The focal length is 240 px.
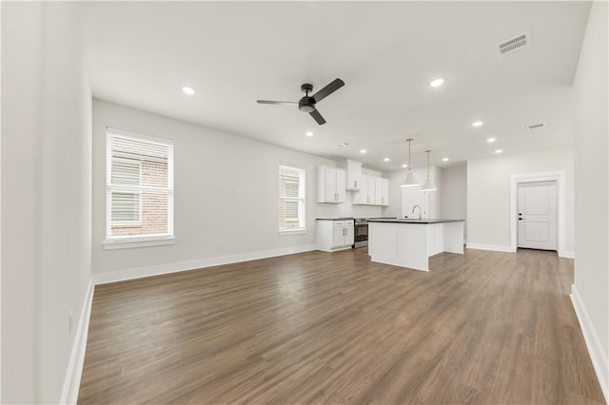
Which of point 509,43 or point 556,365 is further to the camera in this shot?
point 509,43

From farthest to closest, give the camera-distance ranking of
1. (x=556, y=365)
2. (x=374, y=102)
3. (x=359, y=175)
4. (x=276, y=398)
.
(x=359, y=175) → (x=374, y=102) → (x=556, y=365) → (x=276, y=398)

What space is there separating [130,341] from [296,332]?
142 cm

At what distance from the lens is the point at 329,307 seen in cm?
269

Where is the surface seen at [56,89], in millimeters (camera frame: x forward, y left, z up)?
(1245, 1313, 597)

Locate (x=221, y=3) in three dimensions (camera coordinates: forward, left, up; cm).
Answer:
(187, 66, 159)

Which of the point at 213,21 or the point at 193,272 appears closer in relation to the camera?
the point at 213,21

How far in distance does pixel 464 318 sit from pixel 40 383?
3107 mm

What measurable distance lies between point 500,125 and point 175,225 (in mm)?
6281

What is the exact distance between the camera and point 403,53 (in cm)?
246

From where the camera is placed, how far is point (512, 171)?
258 inches

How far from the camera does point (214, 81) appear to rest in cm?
298

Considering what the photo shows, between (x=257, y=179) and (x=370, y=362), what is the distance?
4.45 m

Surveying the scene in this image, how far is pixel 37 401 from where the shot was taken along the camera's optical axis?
85cm

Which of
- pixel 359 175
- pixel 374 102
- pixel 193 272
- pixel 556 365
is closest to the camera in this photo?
pixel 556 365

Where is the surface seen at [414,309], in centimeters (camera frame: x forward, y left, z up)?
(265, -124, -121)

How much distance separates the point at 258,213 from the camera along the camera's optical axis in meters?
5.50

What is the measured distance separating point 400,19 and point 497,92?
216 centimetres

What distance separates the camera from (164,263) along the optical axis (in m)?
4.11

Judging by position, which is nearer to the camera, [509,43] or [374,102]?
[509,43]

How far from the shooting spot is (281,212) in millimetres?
6113

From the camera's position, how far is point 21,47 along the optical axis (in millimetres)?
793

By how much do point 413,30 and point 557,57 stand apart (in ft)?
5.61
